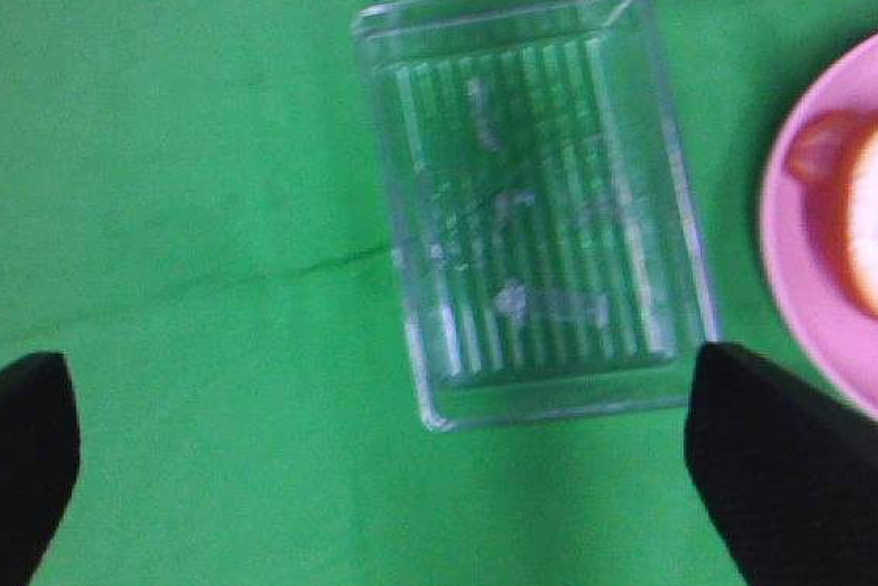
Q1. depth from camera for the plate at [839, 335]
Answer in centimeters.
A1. 36.6 centimetres

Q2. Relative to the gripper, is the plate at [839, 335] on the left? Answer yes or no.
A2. no

